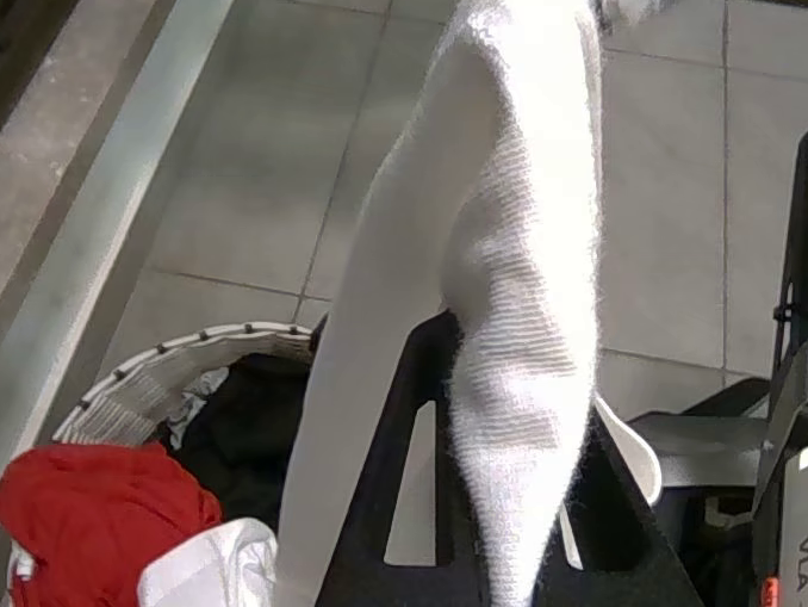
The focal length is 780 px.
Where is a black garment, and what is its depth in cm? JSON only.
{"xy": [237, 440], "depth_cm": 65.8}
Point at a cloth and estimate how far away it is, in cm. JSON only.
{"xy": [100, 506], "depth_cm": 60.0}
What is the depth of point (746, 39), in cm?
138.3
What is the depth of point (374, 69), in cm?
127.9
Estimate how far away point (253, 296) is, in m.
1.060
